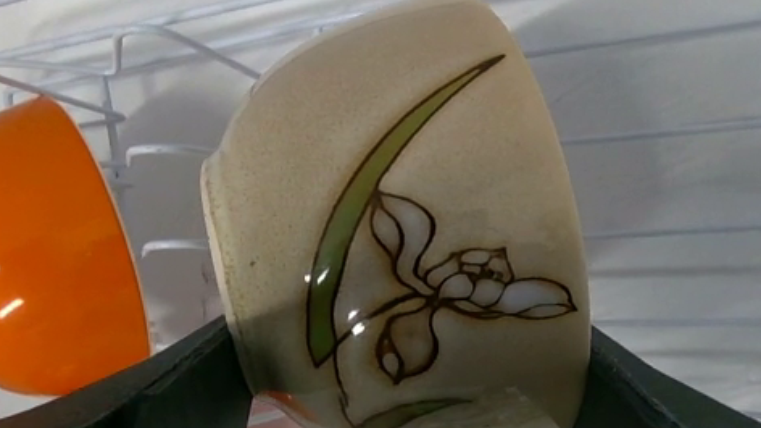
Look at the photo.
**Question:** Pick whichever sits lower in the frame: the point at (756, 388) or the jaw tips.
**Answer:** The point at (756, 388).

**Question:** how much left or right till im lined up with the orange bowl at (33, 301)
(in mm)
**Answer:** Left: 123 millimetres.

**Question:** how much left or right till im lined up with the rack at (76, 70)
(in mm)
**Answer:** Left: 169 millimetres.

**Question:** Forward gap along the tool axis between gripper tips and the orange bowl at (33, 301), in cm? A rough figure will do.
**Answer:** Approx. 3 centimetres.

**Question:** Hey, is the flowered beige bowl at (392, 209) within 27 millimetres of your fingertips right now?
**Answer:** Nope.

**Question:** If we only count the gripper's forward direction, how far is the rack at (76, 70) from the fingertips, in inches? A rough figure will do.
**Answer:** Approx. 7 inches.

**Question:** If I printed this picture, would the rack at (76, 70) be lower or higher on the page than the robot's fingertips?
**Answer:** Higher.

